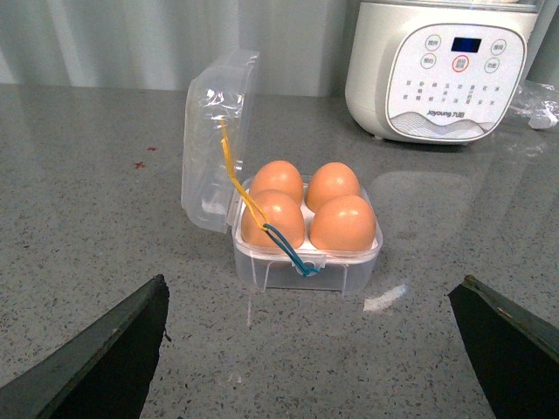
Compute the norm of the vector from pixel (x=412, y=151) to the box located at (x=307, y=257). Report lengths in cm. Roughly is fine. 32 centimeters
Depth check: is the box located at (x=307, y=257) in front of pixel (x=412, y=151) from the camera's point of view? yes
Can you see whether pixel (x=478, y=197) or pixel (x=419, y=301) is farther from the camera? pixel (x=478, y=197)
